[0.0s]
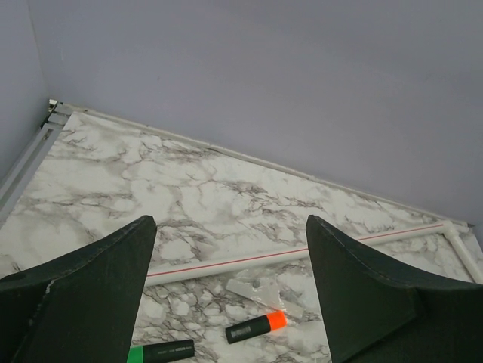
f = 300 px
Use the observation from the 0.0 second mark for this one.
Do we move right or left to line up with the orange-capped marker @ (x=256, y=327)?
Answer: right
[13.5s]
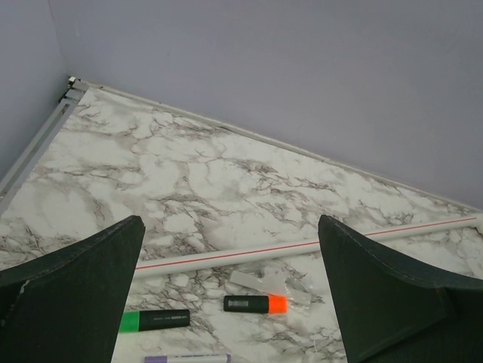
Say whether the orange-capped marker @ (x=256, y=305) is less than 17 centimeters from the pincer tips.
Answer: nope
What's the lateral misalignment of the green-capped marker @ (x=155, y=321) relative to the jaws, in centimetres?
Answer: left by 12.1 centimeters
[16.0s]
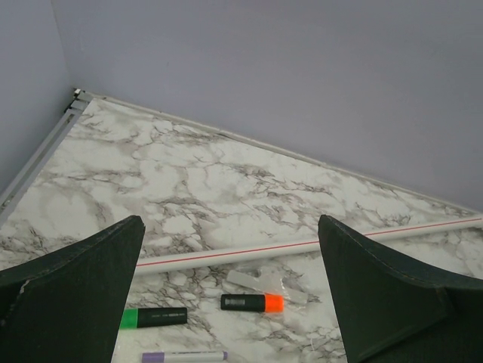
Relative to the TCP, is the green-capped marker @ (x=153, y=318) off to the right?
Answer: nope
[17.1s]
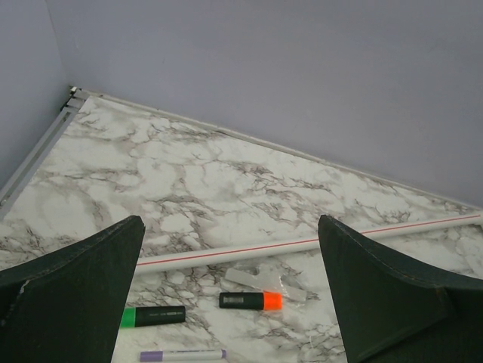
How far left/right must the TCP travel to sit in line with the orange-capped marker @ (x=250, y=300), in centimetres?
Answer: right by 1.8 centimeters
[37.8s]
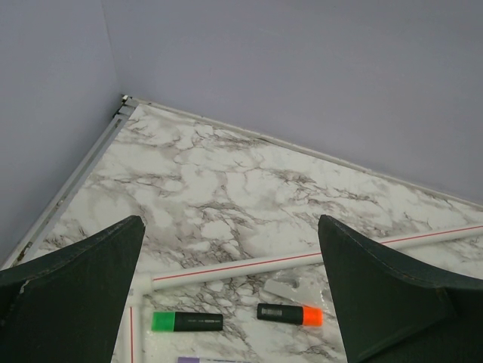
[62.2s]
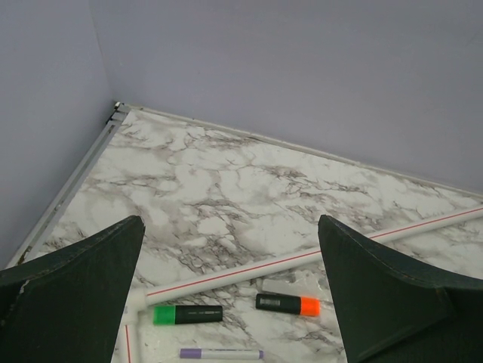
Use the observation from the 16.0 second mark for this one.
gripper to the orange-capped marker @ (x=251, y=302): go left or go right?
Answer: right
